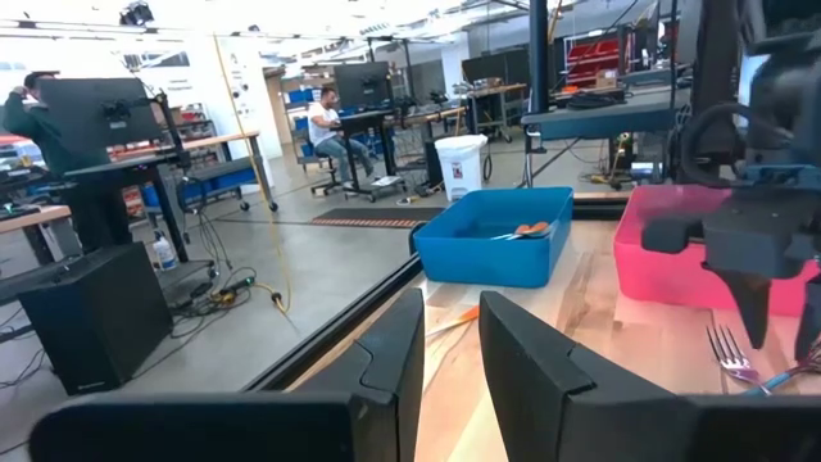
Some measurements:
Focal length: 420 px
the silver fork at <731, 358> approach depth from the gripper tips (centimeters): 20
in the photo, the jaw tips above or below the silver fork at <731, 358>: above
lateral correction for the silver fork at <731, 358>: right
